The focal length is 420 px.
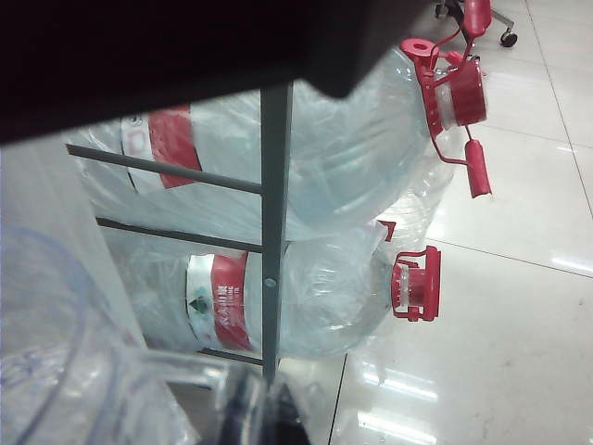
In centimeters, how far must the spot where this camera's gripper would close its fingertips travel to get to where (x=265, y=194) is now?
27.7

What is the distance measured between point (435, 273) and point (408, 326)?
33.5cm

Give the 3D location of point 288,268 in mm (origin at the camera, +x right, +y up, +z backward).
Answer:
(-23, -64, -604)

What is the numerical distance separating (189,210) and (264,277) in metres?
0.111

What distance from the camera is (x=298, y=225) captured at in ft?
1.454

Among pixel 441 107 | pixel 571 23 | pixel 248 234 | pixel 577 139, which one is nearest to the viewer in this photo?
pixel 441 107

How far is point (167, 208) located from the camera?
1.535 feet

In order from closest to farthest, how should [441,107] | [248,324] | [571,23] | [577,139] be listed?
[441,107]
[248,324]
[577,139]
[571,23]

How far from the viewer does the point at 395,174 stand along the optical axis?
0.425 metres

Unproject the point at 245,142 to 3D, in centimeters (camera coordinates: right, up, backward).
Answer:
(-5.6, 7.6, -39.3)

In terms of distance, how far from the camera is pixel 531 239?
3.555 feet

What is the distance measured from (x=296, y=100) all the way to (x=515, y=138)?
4.043ft

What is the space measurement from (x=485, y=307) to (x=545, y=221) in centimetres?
36.7

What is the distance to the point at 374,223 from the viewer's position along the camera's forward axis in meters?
0.672

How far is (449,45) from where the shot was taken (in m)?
1.756

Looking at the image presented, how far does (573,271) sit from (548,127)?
24.90 inches

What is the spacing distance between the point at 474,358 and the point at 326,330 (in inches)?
16.38

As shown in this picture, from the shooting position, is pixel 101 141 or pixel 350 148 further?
pixel 101 141

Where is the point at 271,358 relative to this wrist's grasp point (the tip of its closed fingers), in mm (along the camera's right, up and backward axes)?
(-38, -152, -500)

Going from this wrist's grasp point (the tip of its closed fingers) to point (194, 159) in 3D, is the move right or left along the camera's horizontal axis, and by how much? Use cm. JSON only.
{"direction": "left", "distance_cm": 10.3}

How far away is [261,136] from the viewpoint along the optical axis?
319 mm

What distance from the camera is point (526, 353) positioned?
0.867m

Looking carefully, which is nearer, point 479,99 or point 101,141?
point 479,99

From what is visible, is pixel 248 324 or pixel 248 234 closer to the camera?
pixel 248 234

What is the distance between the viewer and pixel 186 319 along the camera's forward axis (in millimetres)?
650

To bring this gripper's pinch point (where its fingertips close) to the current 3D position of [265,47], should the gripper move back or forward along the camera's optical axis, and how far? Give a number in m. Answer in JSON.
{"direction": "back", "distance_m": 0.048}

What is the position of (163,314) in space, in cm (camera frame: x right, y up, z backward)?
(-21.6, -13.9, -64.7)
